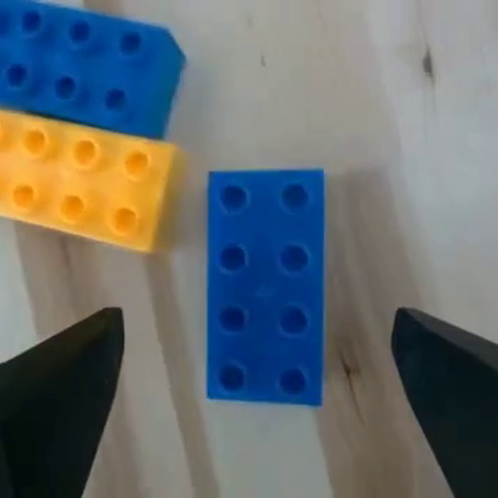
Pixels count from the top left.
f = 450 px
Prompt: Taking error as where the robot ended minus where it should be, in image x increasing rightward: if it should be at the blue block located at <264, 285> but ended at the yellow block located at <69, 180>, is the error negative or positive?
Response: negative

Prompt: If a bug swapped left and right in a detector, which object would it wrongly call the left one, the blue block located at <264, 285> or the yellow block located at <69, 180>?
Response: the blue block

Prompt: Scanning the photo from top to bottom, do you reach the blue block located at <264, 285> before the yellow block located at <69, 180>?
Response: no

